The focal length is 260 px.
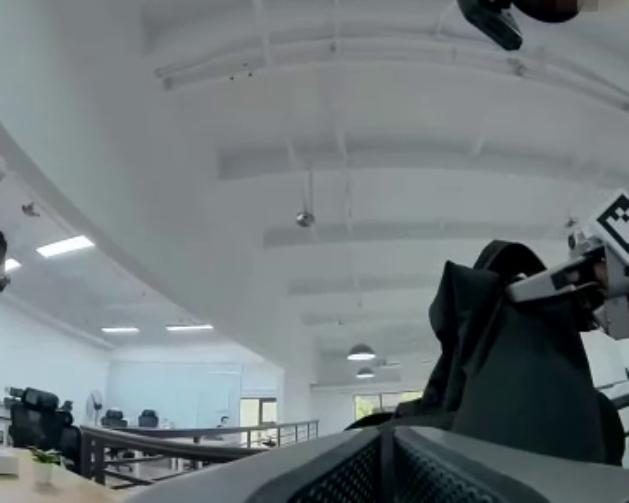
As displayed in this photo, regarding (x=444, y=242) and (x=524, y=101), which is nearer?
(x=524, y=101)

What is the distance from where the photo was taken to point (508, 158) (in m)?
2.435

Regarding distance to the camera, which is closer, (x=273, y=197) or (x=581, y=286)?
(x=581, y=286)

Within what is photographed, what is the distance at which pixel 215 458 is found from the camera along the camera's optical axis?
1.073 meters

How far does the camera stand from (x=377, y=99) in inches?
86.30

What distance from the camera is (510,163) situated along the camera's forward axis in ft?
7.954

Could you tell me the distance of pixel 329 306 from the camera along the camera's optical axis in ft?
18.196

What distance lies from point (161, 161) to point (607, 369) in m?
6.756

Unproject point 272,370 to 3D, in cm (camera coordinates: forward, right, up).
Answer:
(564.7, -105.0, -265.2)

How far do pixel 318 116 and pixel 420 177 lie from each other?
1322 mm

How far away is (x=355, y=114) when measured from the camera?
2.354m

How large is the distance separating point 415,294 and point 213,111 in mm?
4465

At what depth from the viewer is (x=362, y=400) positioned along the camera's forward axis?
18.977 ft

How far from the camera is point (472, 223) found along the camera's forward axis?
3419 mm

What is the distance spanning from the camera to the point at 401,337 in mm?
5842

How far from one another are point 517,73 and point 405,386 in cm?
633.1

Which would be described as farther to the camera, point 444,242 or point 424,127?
point 444,242

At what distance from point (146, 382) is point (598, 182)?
9328 millimetres

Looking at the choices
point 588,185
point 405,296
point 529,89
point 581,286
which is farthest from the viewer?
point 405,296

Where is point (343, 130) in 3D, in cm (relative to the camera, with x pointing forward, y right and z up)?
(249.5, 23.6, 117.1)

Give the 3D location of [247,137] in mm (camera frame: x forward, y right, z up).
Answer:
(2637, -678, 1129)

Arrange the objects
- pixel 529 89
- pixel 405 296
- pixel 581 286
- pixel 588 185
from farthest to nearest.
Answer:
pixel 405 296 > pixel 588 185 > pixel 529 89 > pixel 581 286

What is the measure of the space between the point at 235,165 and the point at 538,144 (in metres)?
3.289
